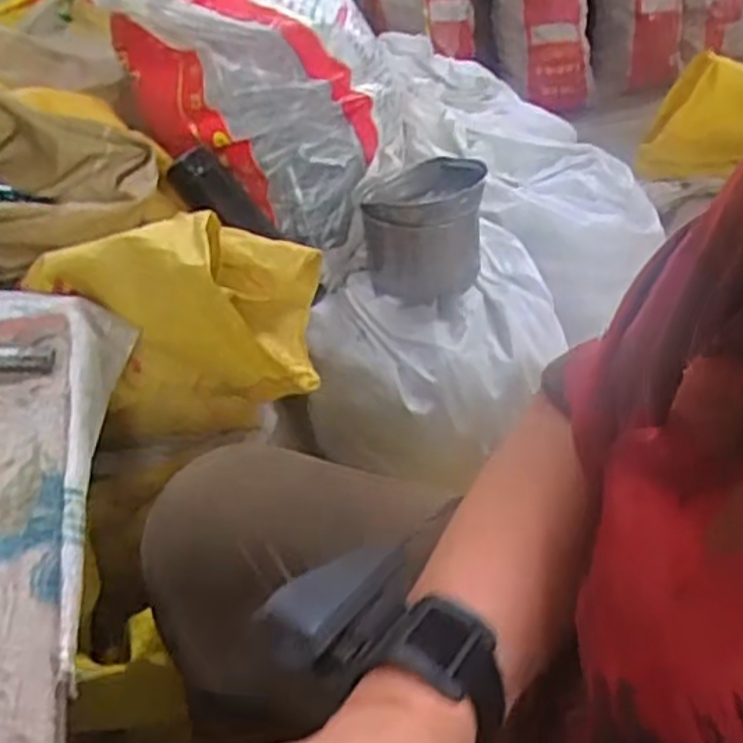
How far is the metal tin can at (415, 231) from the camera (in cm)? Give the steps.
Opposite edges: (426, 160), (425, 305)
Actual size ≈ 16.7 cm
Size in pixels = √((426 − 425)² + (305 − 160)²) = 145 px
Focal length ≈ 820 px
Depth = focal length × actual size ÷ size in pixels = 820 × 16.7 ÷ 145 = 94.4 cm
